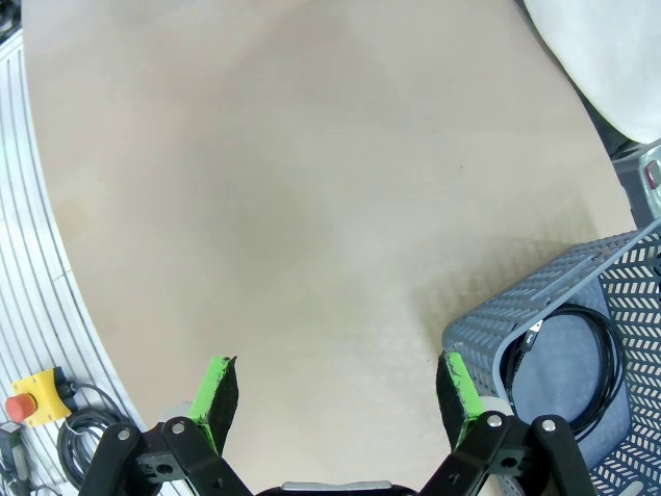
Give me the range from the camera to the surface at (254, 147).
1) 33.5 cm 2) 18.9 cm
1
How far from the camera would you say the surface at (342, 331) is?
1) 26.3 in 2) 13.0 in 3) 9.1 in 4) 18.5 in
2
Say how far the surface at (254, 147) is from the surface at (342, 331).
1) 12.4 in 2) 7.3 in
2
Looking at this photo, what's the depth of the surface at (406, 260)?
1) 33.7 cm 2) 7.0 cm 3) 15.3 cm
1
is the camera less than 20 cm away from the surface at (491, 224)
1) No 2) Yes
1
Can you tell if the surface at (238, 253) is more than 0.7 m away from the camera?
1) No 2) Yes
1
